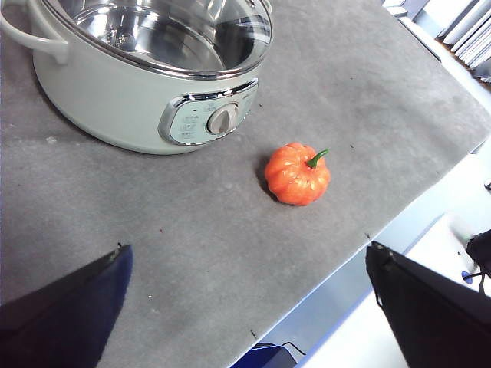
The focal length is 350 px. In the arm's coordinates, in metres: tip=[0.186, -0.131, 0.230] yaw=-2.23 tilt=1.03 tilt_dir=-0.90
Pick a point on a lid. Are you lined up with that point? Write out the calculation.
Lid: at (185, 38)
Where the gripper would land if lowered straight down: (159, 358)
Gap right in the image: about -0.028 m (measured in the arm's xy plane; from this camera angle, the point appears right of the landing spot)
Gap up in the image: about 0.397 m
Image right, in the arm's axes = (cos(yaw), sin(yaw)) = (cos(-2.23), sin(-2.23)) = (-0.612, -0.790)
Image up, in the arm's axes = (-sin(yaw), cos(yaw)) = (0.790, -0.612)
Move = gap right * image right + gap up * image up = -0.028 * (-0.612, -0.790) + 0.397 * (0.790, -0.612) = (0.331, -0.221) m
New position = tip + move = (0.186, -0.131) + (0.331, -0.221) = (0.517, -0.352) m
Length of the move = sqrt(0.331^2 + (-0.221)^2) = 0.398 m
Lined up (within 0.02 m)? 0.398 >= 0.02, so no
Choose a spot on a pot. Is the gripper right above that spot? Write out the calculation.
Pot: at (156, 77)
Where the gripper would land if lowered straight down: (159, 358)
Gap right in the image: about -0.051 m
Gap up in the image: about 0.200 m
Image right, in the arm's axes = (cos(yaw), sin(yaw)) = (cos(-2.23), sin(-2.23)) = (-0.612, -0.790)
Image up, in the arm's axes = (-sin(yaw), cos(yaw)) = (0.790, -0.612)
Move = gap right * image right + gap up * image up = -0.051 * (-0.612, -0.790) + 0.200 * (0.790, -0.612) = (0.189, -0.082) m
New position = tip + move = (0.186, -0.131) + (0.189, -0.082) = (0.375, -0.213) m
Length of the move = sqrt(0.189^2 + (-0.082)^2) = 0.206 m
Lined up (within 0.02 m)? 0.206 >= 0.02, so no
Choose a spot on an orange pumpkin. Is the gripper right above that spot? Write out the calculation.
Orange pumpkin: at (297, 174)
Where the gripper would land if lowered straight down: (159, 358)
Gap right in the image: about 0.132 m
Gap up in the image: about 0.203 m
Image right, in the arm's axes = (cos(yaw), sin(yaw)) = (cos(-2.23), sin(-2.23)) = (-0.612, -0.790)
Image up, in the arm's axes = (-sin(yaw), cos(yaw)) = (0.790, -0.612)
Move = gap right * image right + gap up * image up = 0.132 * (-0.612, -0.790) + 0.203 * (0.790, -0.612) = (0.080, -0.229) m
New position = tip + move = (0.186, -0.131) + (0.080, -0.229) = (0.266, -0.360) m
Length of the move = sqrt(0.080^2 + (-0.229)^2) = 0.243 m
Lined up (within 0.02 m)? 0.243 >= 0.02, so no
